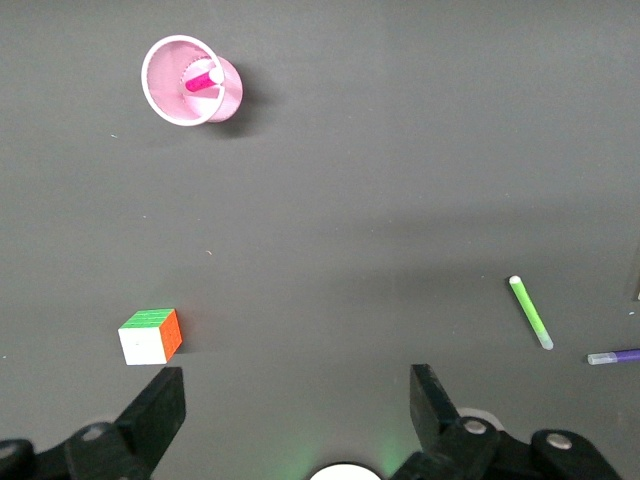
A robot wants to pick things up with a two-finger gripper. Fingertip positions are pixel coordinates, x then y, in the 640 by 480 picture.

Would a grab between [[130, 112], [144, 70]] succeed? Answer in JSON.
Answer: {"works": false, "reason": "finger_hits_object"}

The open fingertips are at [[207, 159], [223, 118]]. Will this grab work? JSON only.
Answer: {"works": false, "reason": "finger_hits_object"}

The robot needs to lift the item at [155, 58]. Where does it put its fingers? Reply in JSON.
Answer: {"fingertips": [[202, 78], [245, 96]]}

